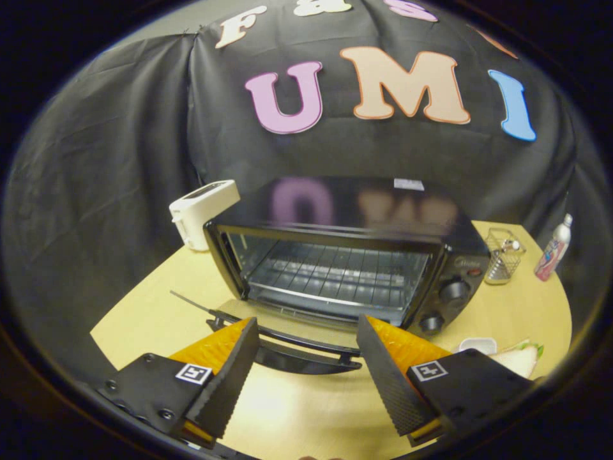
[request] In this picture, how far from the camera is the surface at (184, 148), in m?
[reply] It's roughly 0.704 meters from the lens.
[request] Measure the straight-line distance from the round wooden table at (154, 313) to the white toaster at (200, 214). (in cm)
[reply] approx 30.4 centimeters
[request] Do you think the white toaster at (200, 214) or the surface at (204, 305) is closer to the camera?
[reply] The closer one is the surface at (204, 305).
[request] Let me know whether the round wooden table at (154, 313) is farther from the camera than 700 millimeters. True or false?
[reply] false
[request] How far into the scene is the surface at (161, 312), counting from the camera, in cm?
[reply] Estimated at 34.3 centimeters.
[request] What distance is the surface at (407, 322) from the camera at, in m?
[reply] Close to 0.220 meters.
